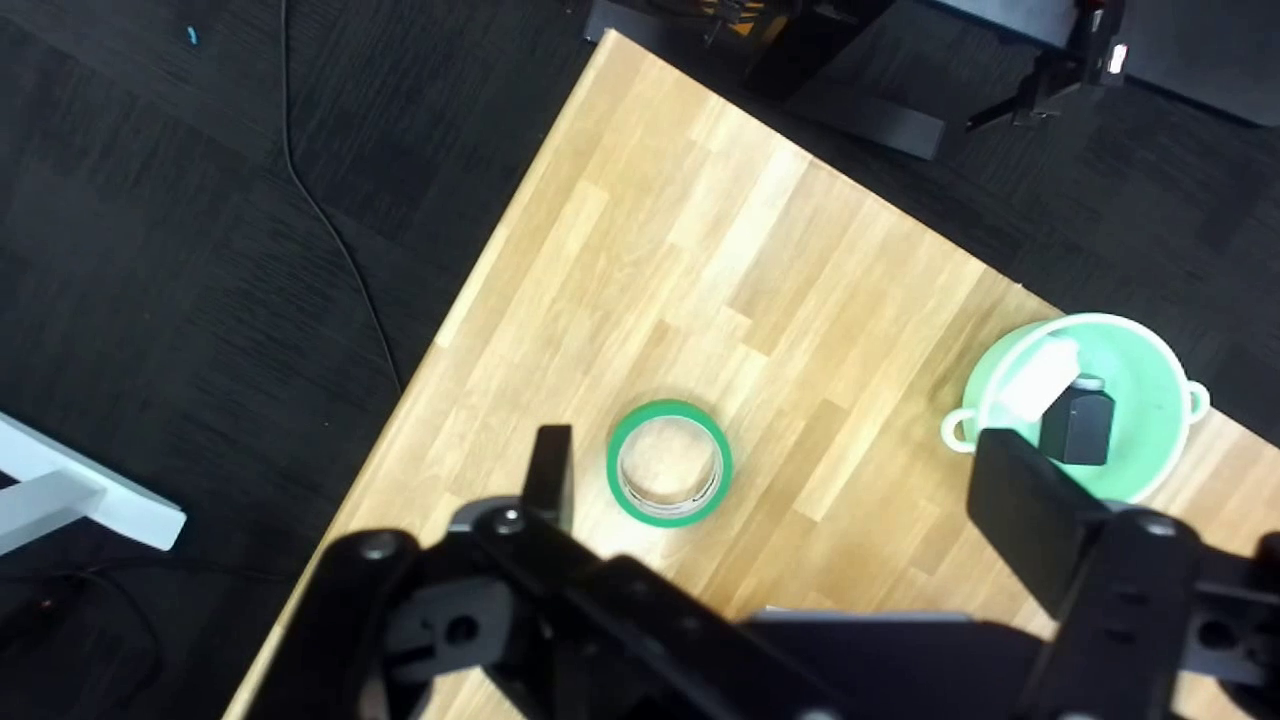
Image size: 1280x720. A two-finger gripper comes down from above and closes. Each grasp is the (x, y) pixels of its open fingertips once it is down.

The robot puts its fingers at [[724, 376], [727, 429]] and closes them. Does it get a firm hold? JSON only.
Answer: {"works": false, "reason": "finger_hits_object"}

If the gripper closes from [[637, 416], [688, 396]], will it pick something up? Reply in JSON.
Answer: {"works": false, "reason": "finger_hits_object"}

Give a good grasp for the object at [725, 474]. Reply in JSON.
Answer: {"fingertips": [[700, 453], [739, 444]]}

